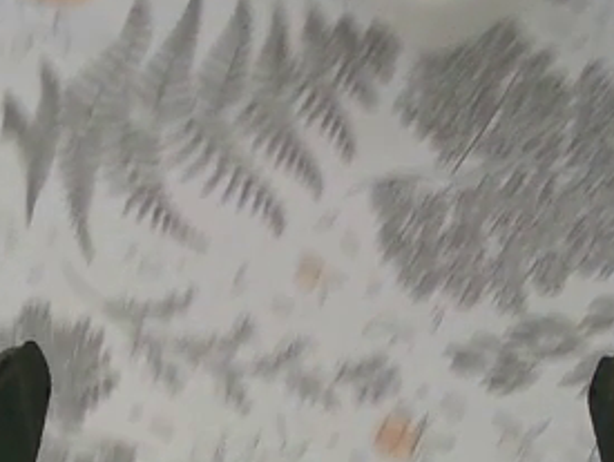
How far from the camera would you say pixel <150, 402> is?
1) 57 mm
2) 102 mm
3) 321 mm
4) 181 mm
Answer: 3
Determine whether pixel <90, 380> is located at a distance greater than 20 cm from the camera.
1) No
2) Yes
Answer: 2
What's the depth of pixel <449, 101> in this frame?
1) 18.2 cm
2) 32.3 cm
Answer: 2
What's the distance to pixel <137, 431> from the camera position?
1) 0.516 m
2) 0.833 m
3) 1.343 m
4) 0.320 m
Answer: 4
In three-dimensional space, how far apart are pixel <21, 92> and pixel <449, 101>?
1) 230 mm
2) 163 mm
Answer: 2
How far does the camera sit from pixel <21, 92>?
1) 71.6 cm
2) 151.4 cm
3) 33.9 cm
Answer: 3
